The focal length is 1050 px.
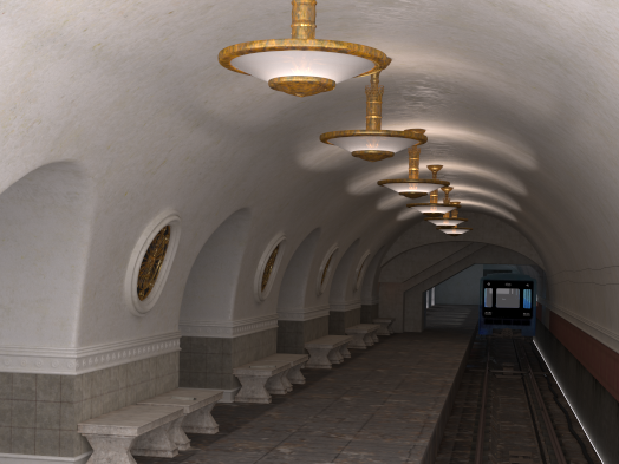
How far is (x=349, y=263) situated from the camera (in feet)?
89.7

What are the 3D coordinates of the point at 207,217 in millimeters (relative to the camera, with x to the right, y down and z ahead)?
(-1254, -172, 12836)

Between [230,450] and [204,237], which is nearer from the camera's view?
[230,450]

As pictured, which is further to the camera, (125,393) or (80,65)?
(125,393)

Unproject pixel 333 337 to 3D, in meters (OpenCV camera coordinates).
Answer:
(0.56, 2.42, 24.04)

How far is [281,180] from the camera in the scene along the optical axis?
14696mm

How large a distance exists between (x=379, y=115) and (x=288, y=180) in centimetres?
527

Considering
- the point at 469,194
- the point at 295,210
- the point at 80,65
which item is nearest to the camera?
the point at 80,65

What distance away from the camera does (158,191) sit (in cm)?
1069

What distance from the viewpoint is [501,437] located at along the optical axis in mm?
20384

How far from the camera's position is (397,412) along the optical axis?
1505cm

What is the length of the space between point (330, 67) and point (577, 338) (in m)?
17.5

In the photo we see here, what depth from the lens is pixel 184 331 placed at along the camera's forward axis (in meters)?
15.8

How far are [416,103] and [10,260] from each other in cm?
513

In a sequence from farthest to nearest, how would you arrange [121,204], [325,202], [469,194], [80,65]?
1. [469,194]
2. [325,202]
3. [121,204]
4. [80,65]

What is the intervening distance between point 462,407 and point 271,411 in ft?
32.8

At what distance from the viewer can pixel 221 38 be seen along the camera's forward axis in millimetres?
8203

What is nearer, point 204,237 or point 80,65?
point 80,65

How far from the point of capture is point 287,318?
2167 centimetres

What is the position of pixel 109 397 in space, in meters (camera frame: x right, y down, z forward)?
(-2.06, 1.70, 10.67)

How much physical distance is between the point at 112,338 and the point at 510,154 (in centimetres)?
671

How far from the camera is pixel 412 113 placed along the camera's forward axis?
13.3 metres

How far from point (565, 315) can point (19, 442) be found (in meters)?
18.6
